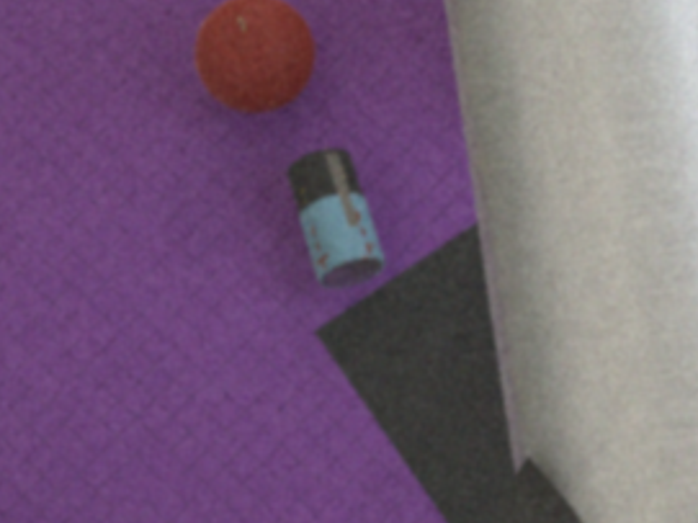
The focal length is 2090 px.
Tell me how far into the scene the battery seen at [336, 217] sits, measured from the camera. Depth: 101.2 cm.
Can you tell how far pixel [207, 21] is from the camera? 104.4 cm.
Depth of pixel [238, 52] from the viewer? Approximately 102.8 cm.
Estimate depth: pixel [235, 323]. The camera is 103.6 cm from pixel [235, 323].
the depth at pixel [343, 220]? Depth: 101.1 cm.
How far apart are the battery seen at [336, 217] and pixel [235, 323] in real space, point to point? approx 7.5 cm
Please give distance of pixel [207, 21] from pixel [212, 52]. Somewhere around 2.0 cm.
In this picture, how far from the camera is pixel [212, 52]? About 103.4 cm from the camera.
